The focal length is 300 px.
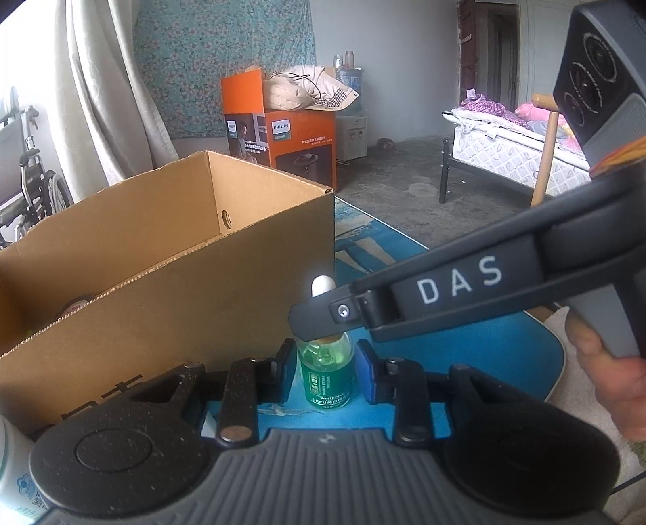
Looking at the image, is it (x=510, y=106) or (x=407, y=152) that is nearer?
(x=407, y=152)

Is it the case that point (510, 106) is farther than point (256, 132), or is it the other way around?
point (510, 106)

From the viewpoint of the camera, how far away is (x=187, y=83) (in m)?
1.42

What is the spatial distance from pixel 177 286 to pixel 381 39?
9.508 ft

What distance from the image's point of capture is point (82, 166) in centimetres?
84.6

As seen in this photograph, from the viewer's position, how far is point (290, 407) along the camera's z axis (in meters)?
0.19

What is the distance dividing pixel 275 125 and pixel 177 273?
128.6cm

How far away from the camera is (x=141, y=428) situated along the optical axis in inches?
2.09

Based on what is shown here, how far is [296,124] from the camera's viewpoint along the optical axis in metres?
1.28

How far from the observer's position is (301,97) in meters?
1.20

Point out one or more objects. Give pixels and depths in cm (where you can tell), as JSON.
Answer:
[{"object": "bed", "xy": [517, 154], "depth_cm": 108.3}, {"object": "cardboard box", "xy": [170, 291], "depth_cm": 13.6}, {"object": "small green dropper bottle", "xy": [326, 374]}]

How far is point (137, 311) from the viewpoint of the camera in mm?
127

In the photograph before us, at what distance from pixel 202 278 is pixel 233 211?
0.19 m

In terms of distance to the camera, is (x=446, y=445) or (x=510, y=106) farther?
(x=510, y=106)

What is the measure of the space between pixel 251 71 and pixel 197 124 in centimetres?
70.4

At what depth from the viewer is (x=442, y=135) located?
3117mm

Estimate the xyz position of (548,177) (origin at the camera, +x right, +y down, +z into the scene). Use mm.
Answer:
(504, -225, 518)

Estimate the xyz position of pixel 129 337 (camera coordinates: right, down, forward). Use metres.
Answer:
(-0.101, 0.031, 0.129)
